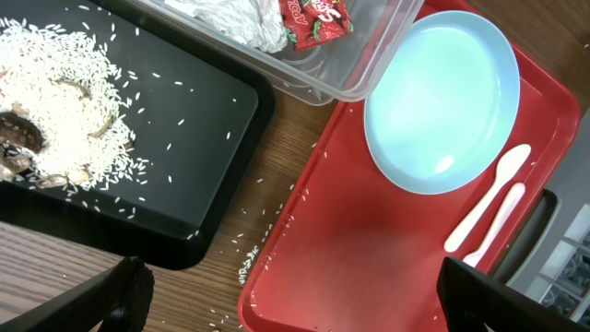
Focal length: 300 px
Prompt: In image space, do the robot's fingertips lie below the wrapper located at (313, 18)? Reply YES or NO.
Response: YES

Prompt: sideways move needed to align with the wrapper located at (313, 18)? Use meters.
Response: 0.014 m to the right

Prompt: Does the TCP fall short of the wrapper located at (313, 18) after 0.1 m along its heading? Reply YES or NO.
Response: YES

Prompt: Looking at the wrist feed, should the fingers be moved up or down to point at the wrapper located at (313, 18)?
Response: up

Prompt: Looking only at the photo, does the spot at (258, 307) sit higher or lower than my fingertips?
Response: lower

